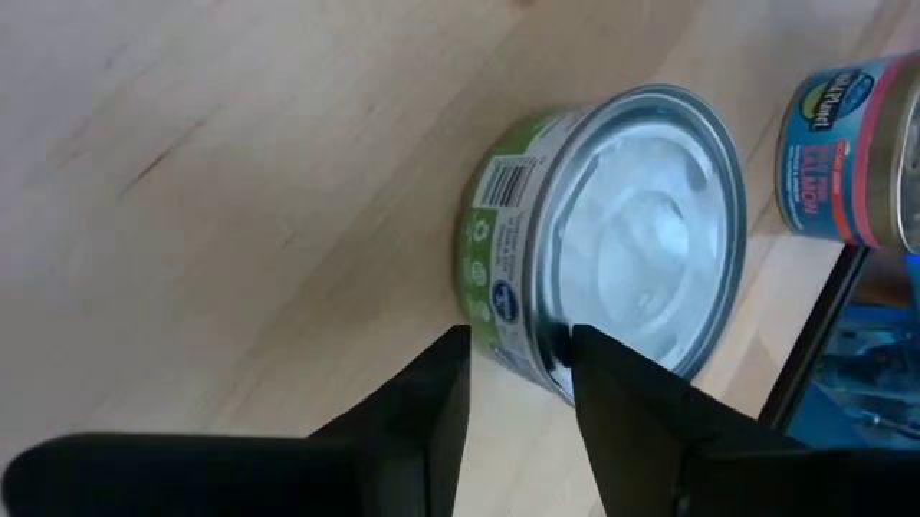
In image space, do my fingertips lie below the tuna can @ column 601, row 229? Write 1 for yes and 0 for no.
1

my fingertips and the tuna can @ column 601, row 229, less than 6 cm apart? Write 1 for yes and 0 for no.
1

